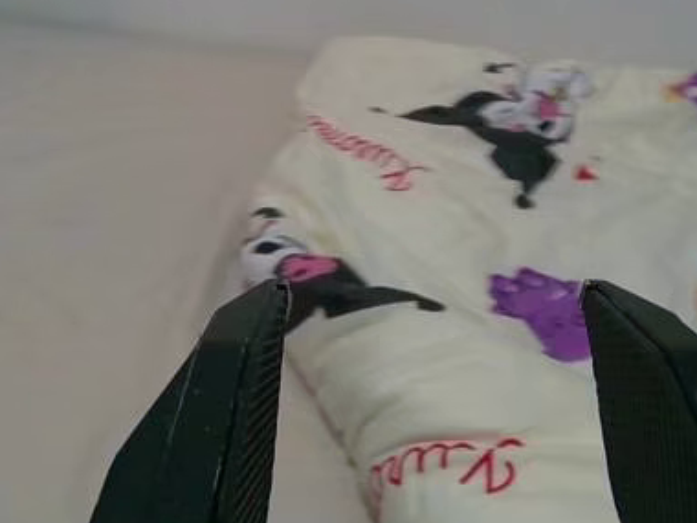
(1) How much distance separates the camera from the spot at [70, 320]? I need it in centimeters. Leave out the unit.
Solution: 62
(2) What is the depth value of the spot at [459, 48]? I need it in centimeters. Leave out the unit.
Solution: 87
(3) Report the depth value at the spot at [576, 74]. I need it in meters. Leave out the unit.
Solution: 0.83
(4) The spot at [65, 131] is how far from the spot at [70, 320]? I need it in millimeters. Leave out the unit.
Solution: 309
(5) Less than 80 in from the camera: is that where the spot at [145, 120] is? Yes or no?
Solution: yes
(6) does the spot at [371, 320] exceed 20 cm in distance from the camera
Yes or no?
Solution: yes
